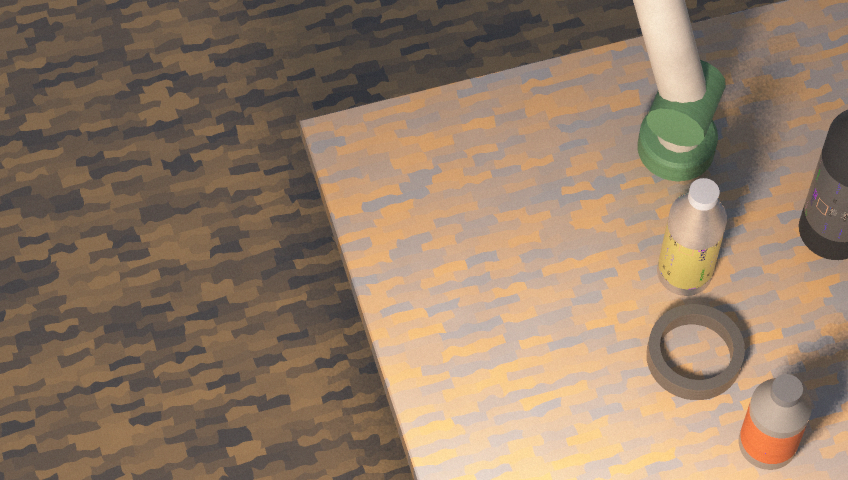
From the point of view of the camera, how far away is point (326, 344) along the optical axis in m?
3.175

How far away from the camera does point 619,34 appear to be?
3.425 metres

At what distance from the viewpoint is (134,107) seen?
131.85 inches

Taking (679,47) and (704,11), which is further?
(704,11)

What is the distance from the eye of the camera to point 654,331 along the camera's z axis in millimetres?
2456

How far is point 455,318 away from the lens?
2485mm

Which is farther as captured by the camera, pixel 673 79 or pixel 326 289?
pixel 326 289

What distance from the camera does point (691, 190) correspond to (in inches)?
93.26

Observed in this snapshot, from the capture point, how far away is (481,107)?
8.569 feet

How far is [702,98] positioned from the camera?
247.5cm

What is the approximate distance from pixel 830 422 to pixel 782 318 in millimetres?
126

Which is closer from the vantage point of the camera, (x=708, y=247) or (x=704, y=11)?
(x=708, y=247)

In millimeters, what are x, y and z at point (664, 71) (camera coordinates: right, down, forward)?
(247, -173, 2428)

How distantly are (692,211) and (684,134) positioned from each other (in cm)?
13.8

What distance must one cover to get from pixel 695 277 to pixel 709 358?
8.6cm

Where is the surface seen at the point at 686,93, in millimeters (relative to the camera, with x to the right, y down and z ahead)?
(272, -152, 2456)

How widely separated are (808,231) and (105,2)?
1.310m
